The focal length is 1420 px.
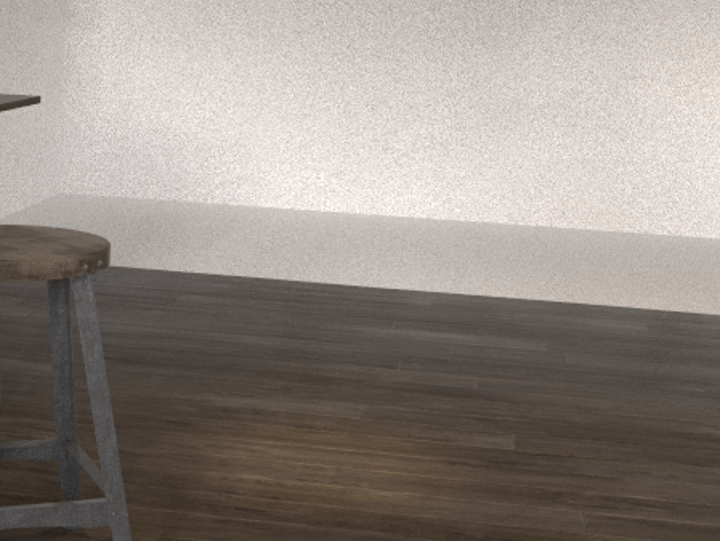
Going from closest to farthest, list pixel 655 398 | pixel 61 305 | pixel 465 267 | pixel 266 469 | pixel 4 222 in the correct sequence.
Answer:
pixel 61 305, pixel 266 469, pixel 655 398, pixel 465 267, pixel 4 222

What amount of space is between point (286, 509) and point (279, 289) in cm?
188

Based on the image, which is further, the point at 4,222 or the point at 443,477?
the point at 4,222

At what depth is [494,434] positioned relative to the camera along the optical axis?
308 cm

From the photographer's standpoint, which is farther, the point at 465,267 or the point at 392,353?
the point at 465,267

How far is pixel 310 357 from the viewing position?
3.60 metres

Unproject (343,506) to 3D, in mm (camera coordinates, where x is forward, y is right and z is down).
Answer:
(2585, -31, 418)

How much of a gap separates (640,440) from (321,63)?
3.18 meters

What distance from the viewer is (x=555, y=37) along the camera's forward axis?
19.1ft

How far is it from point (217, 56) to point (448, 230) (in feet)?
4.05

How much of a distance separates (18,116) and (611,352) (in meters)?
2.72

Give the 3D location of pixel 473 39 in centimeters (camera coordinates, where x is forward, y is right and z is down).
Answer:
(587, 47, -95)

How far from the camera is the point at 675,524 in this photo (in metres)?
2.62

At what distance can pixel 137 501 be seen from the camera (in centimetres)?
253

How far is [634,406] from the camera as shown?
11.0 ft

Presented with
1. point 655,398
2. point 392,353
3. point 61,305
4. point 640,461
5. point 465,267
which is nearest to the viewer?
point 61,305

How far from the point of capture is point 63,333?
2.29m

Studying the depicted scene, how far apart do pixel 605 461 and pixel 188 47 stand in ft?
11.6

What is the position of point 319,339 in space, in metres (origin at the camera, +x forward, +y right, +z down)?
(3.79, -0.11, 0.18)

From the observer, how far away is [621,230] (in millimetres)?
5958

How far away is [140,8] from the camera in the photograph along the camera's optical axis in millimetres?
5969

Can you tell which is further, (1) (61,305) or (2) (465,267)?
(2) (465,267)

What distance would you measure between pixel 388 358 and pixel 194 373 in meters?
0.53
